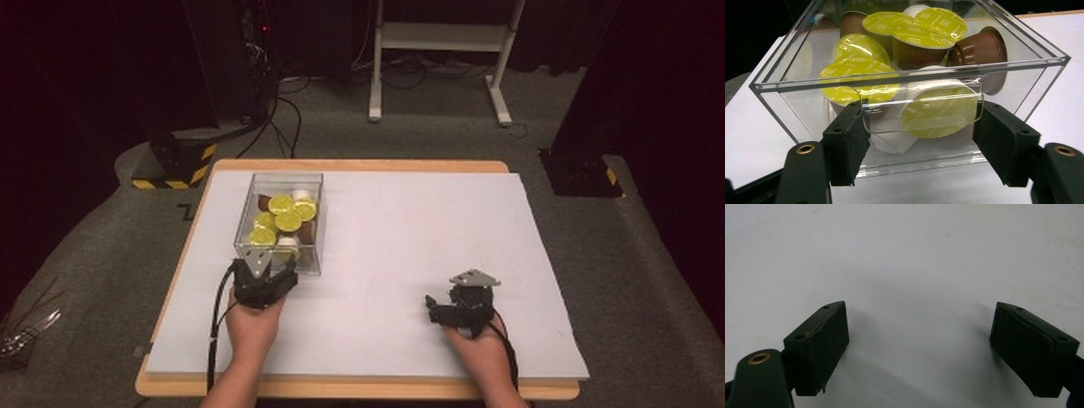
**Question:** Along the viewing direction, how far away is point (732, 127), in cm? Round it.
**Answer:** 22 centimeters

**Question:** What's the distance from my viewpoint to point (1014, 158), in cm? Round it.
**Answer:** 7 centimeters

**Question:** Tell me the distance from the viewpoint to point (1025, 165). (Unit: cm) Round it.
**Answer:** 7 centimeters

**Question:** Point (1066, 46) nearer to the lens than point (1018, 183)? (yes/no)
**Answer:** no

